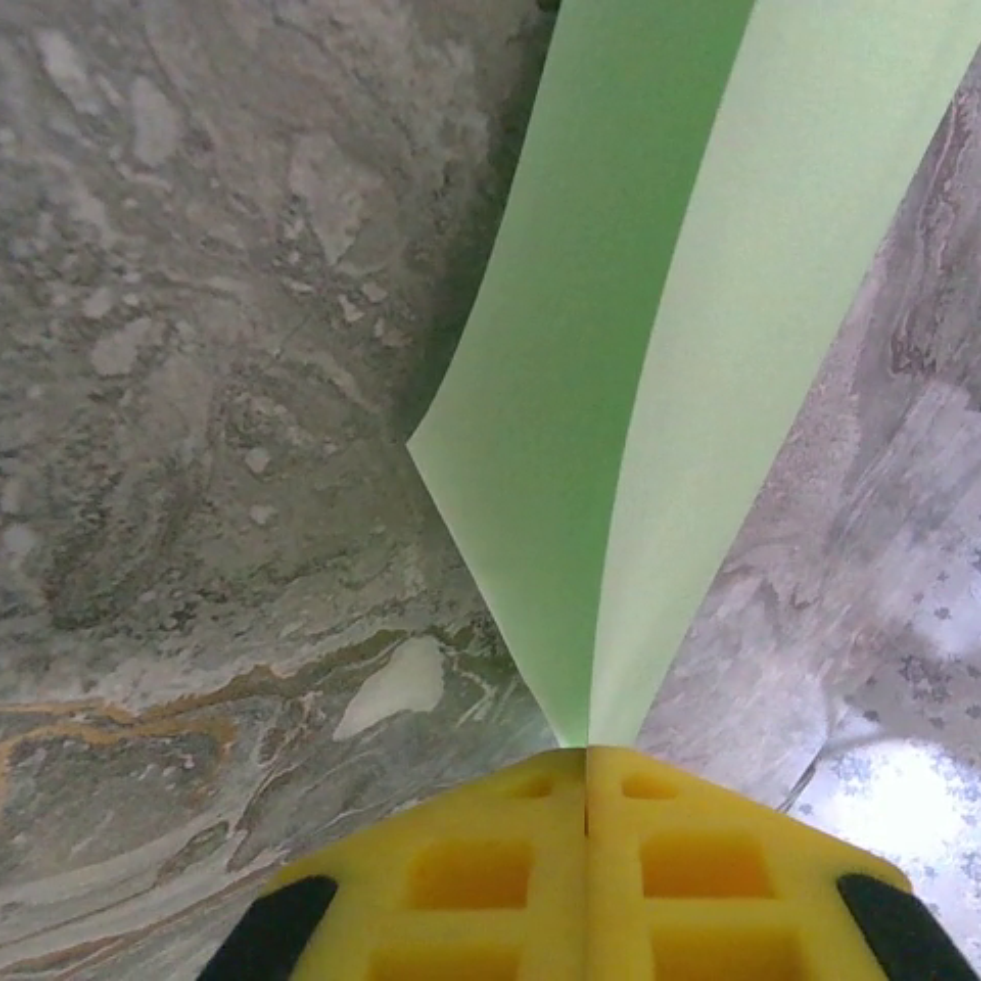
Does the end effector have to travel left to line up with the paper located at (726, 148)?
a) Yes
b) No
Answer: b) No
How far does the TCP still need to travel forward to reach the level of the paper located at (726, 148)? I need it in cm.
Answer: 0.8 cm
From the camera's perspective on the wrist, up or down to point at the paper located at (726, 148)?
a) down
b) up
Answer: b) up
